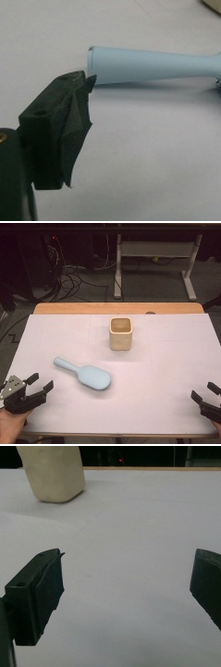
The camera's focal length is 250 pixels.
Looking through the camera, the spot at (33, 53) is about 10 inches away.
The z-distance from the camera to the spot at (196, 154) is 7 inches.
The offset in depth of the spot at (106, 193) relative to the spot at (74, 116) is 2 inches.
